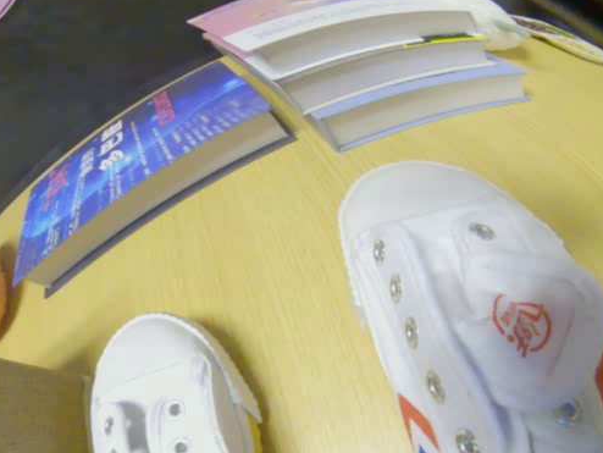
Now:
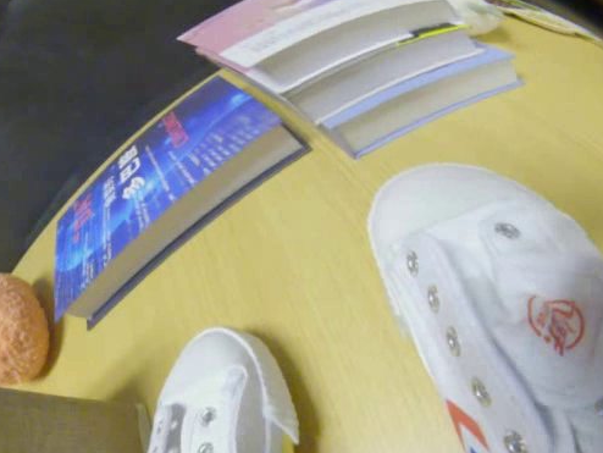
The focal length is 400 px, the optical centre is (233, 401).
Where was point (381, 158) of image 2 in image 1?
[364, 153]
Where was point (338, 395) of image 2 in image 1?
[286, 381]
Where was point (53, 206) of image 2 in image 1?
[30, 175]
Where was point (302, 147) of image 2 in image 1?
[286, 135]
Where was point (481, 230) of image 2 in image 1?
[455, 227]
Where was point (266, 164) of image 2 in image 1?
[248, 148]
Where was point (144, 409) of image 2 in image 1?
[90, 381]
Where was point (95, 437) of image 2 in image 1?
[36, 405]
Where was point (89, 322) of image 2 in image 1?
[47, 290]
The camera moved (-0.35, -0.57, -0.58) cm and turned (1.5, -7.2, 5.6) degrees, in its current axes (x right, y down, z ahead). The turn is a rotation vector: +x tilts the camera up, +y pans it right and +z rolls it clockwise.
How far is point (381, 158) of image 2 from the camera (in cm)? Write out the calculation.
Match in image 1: (364, 153)
Lens distortion: too large to triangulate
Depth ≈ 18.8 cm
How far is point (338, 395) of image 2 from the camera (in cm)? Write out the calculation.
Match in image 1: (286, 381)
Lens distortion: small
With the camera's turn undone = (286, 381) rotated by (-1.5, 7.2, -5.6) degrees = (336, 383)
Disparity in y = 383 - 395 = -12 px
Pixels from centre = 383 - 401 = -18 px
Depth = (focal length * move down - pixels from centre * move ahead) / disparity = (400 * (-0.57) - (-18) * (-0.58)) / (-12) = (-228 - 10.44) / (-12) = -238.44 / (-12) = 19.9 cm
